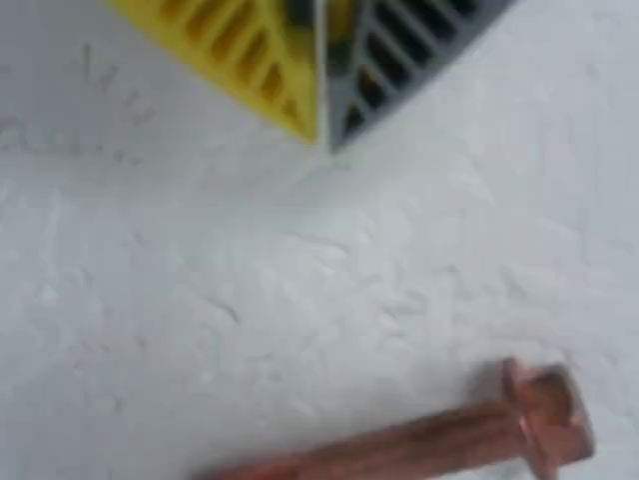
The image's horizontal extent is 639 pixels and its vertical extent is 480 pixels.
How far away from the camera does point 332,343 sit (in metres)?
0.14

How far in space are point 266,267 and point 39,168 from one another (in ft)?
0.26

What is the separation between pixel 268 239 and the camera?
146mm

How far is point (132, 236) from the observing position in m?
0.15

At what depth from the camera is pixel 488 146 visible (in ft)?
0.47

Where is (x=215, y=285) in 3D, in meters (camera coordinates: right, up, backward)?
(-0.030, -0.017, -0.147)

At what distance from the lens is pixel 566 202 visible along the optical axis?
143mm

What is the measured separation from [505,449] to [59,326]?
0.14 meters

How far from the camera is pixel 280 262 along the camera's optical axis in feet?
0.48

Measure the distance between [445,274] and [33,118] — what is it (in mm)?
141

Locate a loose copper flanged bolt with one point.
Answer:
(399, 444)

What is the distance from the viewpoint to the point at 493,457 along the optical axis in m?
0.13

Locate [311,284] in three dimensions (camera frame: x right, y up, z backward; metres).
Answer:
(0.001, -0.016, -0.145)

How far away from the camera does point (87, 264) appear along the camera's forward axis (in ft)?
0.48

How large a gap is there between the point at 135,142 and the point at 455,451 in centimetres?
13.5
